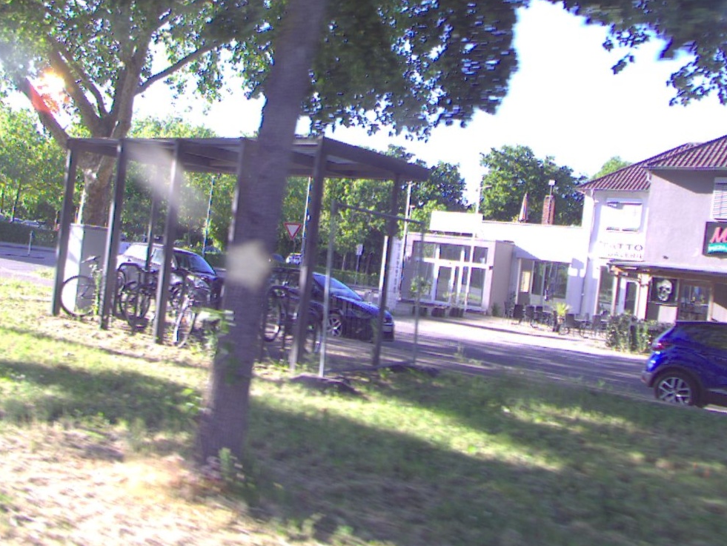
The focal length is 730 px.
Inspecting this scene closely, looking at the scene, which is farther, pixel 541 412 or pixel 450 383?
pixel 450 383

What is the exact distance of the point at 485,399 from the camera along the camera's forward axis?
26.4 feet

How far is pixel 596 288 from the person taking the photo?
36.8 metres

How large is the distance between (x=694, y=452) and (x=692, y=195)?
23.3 meters

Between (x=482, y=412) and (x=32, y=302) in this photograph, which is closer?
(x=482, y=412)

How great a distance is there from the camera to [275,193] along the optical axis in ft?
13.2

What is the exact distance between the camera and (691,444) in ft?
23.4

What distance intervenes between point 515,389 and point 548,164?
2824 inches

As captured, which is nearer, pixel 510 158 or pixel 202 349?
pixel 202 349

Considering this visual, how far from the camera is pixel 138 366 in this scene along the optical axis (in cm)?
797

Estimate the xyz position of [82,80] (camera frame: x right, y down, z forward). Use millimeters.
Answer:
(-8659, -5696, 22191)

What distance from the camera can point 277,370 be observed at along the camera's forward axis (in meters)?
8.74

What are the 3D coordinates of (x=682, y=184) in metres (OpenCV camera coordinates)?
(11.93, -3.19, 27.92)

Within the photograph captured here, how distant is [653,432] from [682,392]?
5091 mm

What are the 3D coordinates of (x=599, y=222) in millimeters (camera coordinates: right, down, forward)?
(11718, -2438, 36958)

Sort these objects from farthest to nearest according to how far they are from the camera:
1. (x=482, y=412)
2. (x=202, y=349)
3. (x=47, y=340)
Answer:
(x=202, y=349), (x=47, y=340), (x=482, y=412)

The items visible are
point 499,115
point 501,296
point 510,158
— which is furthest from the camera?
point 510,158

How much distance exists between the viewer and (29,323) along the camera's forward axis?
396 inches

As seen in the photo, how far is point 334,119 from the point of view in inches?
278

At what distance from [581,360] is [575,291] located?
17.1 m

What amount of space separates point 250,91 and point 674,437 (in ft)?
17.3

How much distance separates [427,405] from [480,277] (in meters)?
35.7

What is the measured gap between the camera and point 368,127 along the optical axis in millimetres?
16859
